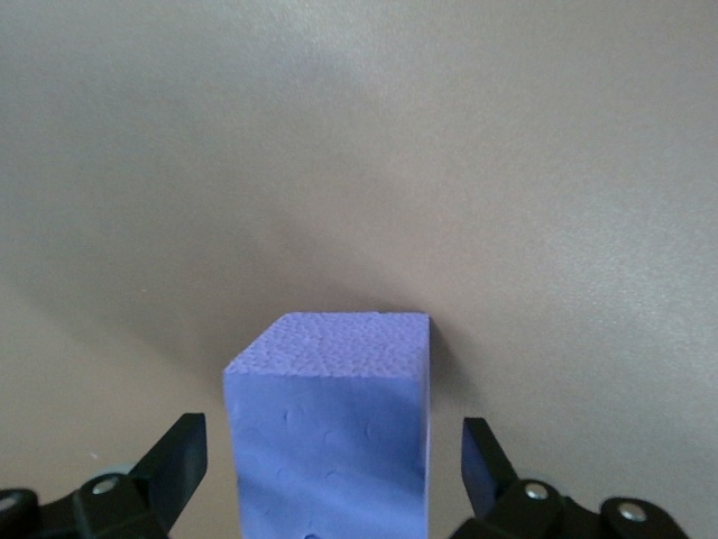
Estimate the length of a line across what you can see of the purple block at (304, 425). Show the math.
Actual size ≈ 5.4 cm
Edge pixels: (230, 425), (427, 425)
Size in pixels = 427 - 230 = 197 px
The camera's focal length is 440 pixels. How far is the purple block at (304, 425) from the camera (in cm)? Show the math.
Distance from the camera = focal length × actual size / size in pixels = 440 × 5.4 / 197 = 12.1 cm
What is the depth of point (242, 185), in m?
0.172
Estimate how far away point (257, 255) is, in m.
0.176
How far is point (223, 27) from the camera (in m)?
0.161
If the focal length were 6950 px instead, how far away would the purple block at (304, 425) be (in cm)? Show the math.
Distance from the camera = focal length × actual size / size in pixels = 6950 × 5.4 / 197 = 190.5 cm
